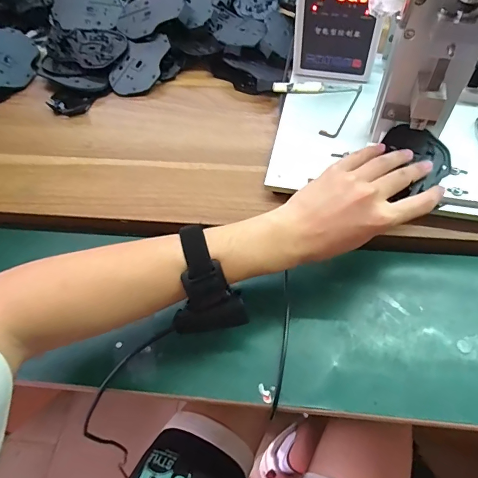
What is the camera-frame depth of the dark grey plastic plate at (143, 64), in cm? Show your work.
Opposite edges: (160, 34), (122, 96)
Physical span across the line of sight ≈ 10.9 cm
Span in the image = √((160 − 122)² + (96 − 34)²) = 73 px
Focal length ≈ 390 px
Depth = focal length × physical span / span in the image = 390 × 10.9 / 73 = 58.2 cm
